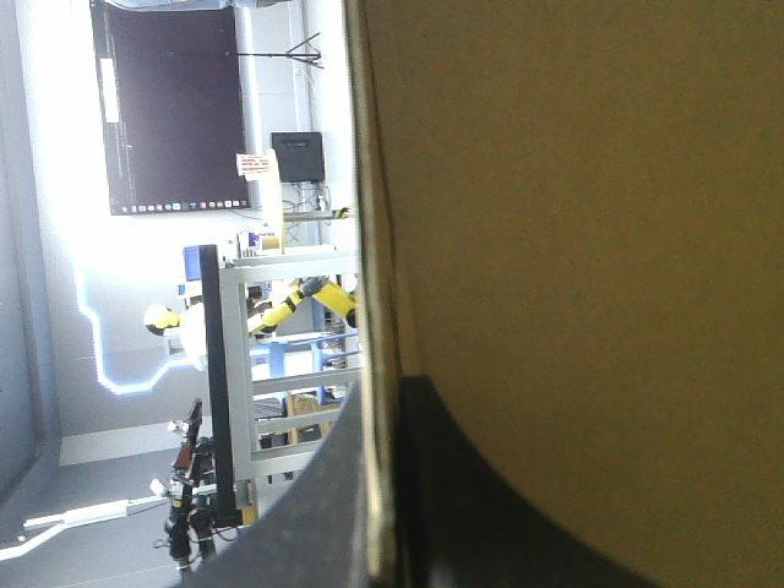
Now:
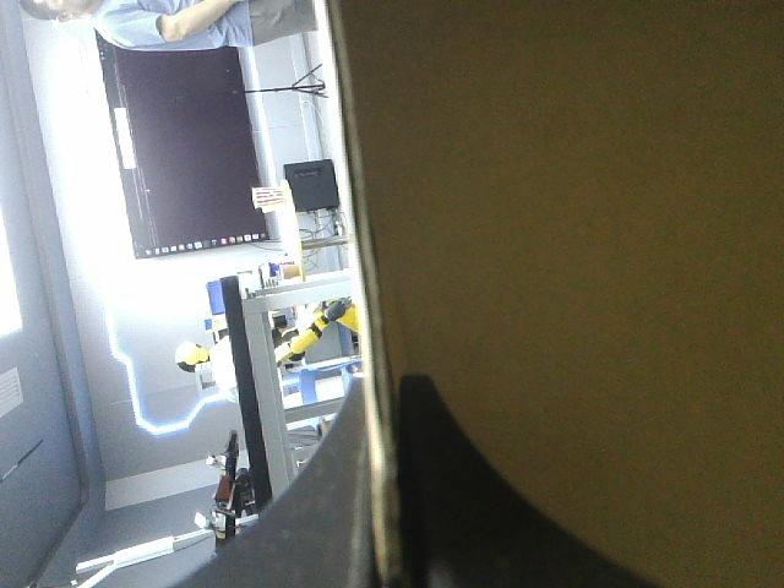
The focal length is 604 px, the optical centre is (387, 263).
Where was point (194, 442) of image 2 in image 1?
[156, 405]
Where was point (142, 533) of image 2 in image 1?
[96, 491]
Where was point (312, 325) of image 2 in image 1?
[287, 298]
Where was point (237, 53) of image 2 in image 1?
[233, 13]
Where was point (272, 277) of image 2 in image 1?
[250, 247]
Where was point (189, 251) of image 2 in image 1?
[167, 212]
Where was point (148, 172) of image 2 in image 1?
[131, 127]
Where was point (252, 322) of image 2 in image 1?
[228, 293]
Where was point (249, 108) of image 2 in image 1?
[240, 71]
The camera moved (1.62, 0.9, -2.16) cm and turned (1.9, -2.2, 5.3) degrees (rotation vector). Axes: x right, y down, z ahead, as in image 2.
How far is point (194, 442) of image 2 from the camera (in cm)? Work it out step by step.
Same point in image 1: (156, 405)
Lens distortion: small
Without the rotation = (156, 405) rotated by (-1.9, 2.2, -5.3) degrees = (195, 444)
Disparity in y = 444 − 442 = 2 px, too small to triangulate
Depth ≈ 562.3 cm
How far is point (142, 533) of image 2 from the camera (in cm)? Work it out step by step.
Same point in image 1: (96, 491)
Lens distortion: small
Without the rotation = (96, 491) rotated by (-1.9, 2.2, -5.3) degrees = (143, 535)
Disparity in y = 535 − 533 = 2 px, too small to triangulate
Depth ≈ 502.4 cm
